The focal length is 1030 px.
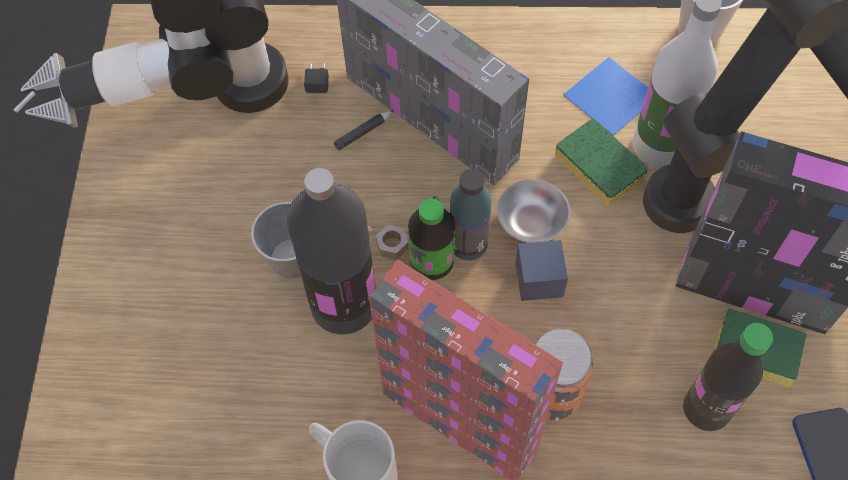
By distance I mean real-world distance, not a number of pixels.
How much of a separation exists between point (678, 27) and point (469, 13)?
1.029 ft

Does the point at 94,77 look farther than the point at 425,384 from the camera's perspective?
Yes

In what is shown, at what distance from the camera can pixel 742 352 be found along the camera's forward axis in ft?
3.57

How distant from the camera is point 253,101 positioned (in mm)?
1463

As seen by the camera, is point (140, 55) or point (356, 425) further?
point (140, 55)

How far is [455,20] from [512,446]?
71.1 cm

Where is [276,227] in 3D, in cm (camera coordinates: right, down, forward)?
(-19.4, -1.6, 136.1)

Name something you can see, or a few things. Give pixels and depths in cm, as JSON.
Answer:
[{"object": "bottle", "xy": [471, 215], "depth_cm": 126.9}]

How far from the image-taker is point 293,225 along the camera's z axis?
1.12 meters

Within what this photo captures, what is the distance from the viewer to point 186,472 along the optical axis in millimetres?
1247

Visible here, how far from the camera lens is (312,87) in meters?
1.49

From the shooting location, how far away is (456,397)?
111.1 cm

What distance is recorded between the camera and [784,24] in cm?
106.9

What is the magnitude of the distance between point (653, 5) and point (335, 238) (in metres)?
1.63

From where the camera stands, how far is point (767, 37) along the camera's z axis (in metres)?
1.10

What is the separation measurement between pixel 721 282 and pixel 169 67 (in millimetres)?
763

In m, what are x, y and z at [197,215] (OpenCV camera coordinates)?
(-0.310, -0.034, 1.413)

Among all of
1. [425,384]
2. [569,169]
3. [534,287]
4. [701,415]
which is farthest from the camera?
[569,169]
